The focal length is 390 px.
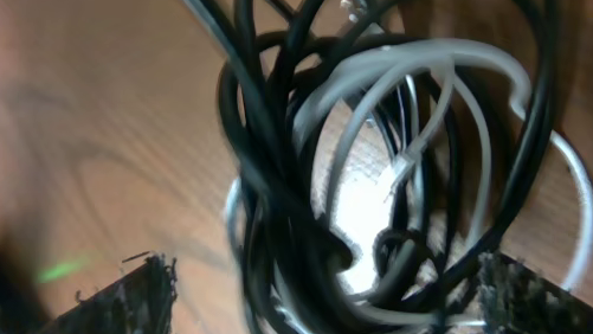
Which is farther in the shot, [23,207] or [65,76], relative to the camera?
[23,207]

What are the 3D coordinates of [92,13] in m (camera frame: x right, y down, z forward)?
(-0.137, -0.104, 0.263)

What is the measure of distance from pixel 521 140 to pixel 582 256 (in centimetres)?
5.0

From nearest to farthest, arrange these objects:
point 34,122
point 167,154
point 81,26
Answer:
point 167,154 → point 81,26 → point 34,122

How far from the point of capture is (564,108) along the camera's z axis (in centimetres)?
13.5

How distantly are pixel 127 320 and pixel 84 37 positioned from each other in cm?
25.4

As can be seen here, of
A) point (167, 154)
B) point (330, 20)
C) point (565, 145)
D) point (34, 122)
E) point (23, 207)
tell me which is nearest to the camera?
point (565, 145)

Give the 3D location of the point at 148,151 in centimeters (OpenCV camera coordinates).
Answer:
(-9.6, -1.1, 25.6)

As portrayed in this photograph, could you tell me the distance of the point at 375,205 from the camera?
180 mm

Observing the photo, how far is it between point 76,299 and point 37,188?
97 millimetres

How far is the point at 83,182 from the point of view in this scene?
0.979ft

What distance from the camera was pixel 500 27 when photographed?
0.142m

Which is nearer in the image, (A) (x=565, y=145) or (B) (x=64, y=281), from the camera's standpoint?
(A) (x=565, y=145)

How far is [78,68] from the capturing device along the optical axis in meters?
0.280

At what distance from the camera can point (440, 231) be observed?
166 mm

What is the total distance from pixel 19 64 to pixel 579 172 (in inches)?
15.17

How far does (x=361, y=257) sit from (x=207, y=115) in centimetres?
11.7

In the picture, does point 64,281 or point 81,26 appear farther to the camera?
point 64,281

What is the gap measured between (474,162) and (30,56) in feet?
1.095

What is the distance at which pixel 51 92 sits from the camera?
0.302m

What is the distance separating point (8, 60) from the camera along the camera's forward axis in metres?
0.326

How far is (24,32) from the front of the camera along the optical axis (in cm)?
30.8

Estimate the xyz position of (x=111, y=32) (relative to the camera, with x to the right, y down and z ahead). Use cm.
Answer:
(-12.1, -8.9, 25.6)
